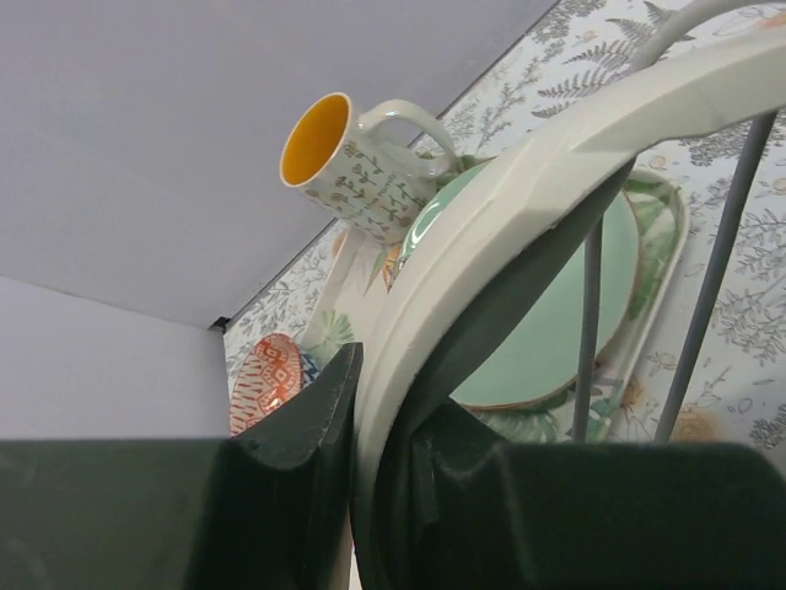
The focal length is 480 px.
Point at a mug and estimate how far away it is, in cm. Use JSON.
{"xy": [342, 160], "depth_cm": 36.8}
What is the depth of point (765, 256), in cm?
26.5
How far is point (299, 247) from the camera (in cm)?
60.3
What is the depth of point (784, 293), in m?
0.255
